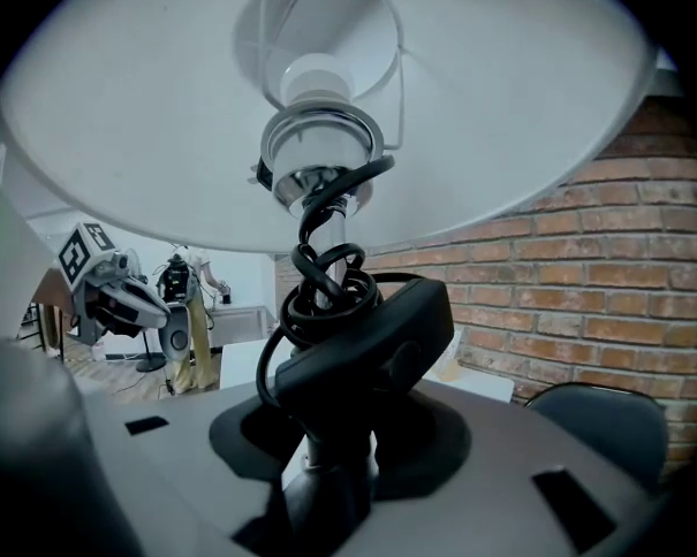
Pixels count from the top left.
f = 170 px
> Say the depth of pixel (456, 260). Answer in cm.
46.5 centimeters
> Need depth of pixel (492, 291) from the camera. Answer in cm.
38.4 centimeters
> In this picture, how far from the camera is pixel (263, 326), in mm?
1773 millimeters
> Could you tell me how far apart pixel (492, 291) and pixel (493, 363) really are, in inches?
7.7 inches
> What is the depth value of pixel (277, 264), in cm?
217.0 centimeters
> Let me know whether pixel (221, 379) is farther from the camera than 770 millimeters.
no
